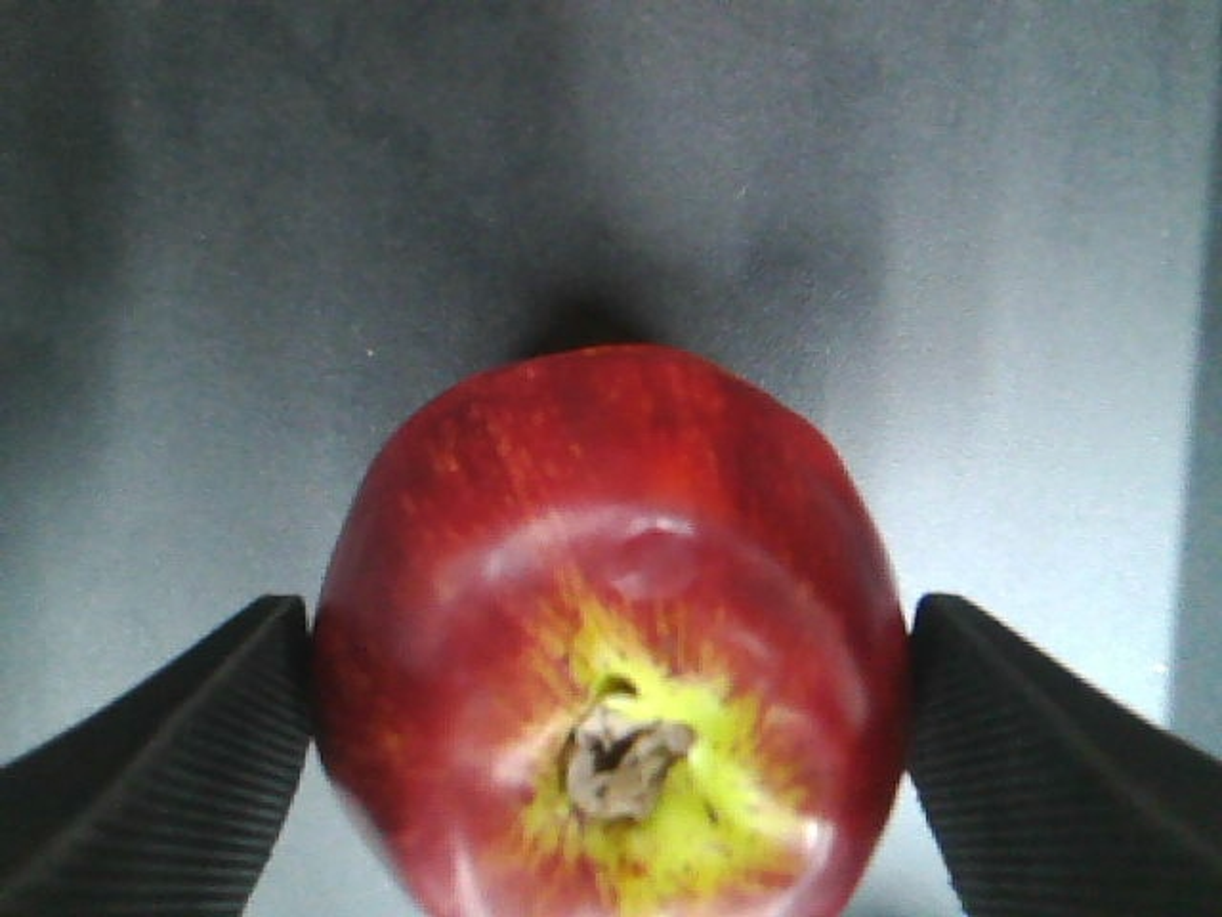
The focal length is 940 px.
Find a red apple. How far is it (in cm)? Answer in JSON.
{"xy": [613, 663], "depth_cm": 9.9}
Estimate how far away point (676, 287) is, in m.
0.166
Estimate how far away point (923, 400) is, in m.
0.172
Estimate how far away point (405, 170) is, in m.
0.160
